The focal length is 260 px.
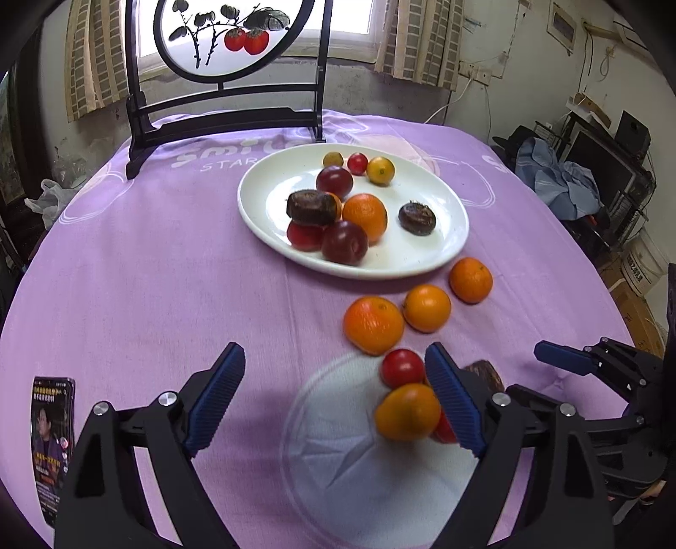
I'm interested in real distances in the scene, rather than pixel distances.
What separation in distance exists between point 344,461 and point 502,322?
0.627ft

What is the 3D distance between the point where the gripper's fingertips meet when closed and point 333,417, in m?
0.062

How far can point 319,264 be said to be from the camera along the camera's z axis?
19.0cm

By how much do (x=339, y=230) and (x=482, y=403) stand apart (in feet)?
0.526

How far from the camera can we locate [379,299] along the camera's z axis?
182 millimetres

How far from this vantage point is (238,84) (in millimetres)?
757

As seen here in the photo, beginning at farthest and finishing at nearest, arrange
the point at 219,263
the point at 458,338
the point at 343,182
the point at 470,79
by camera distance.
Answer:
the point at 470,79 > the point at 343,182 > the point at 219,263 > the point at 458,338

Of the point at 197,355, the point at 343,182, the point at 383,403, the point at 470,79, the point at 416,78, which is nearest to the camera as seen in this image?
the point at 383,403

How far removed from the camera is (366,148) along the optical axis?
0.351 m

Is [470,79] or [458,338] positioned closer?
[458,338]

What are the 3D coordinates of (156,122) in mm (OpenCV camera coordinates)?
(-431, -379, 435)

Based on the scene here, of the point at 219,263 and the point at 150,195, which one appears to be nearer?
the point at 219,263

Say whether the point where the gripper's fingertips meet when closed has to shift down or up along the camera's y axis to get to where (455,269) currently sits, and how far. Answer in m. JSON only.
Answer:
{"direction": "up", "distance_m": 0.043}

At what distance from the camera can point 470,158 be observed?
43.8 centimetres

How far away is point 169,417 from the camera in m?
0.062

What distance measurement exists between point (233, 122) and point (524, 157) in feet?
3.675

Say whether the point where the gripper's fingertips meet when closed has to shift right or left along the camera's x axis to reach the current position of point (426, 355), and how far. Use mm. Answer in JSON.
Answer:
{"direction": "right", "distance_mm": 44}

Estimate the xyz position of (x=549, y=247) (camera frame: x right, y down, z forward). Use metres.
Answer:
(0.336, -0.048, 0.300)

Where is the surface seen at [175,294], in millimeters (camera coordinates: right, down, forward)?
(-139, 15, 197)

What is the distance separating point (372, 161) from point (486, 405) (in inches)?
12.20

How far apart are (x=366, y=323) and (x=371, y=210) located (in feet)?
0.345

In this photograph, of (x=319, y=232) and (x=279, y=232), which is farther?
(x=279, y=232)

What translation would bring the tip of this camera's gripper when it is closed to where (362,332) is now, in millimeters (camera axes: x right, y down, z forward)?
(19, 1, 36)

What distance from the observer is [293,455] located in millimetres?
135

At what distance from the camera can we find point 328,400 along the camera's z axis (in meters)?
0.162

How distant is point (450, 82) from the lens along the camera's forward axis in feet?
2.327

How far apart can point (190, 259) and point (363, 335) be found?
0.176 metres
